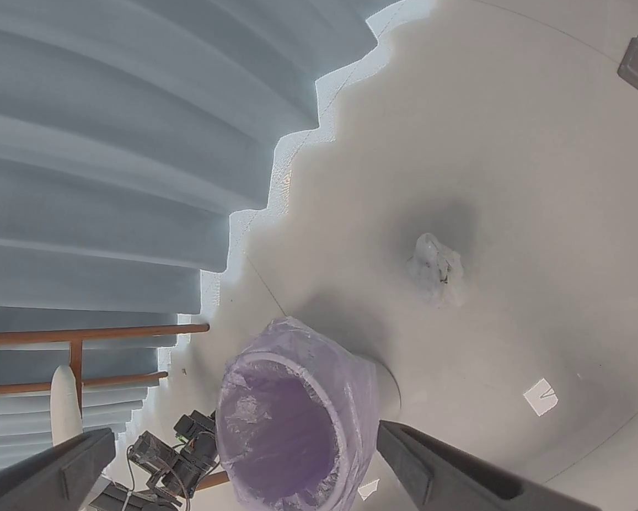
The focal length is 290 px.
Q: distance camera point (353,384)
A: 29.1 cm
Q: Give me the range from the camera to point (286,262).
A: 69.1 cm
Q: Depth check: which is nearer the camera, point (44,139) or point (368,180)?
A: Point (44,139)
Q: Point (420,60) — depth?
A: 55.7 cm
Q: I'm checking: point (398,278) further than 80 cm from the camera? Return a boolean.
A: False
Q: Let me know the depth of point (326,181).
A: 65.8 cm
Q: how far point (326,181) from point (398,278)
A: 27.4 cm
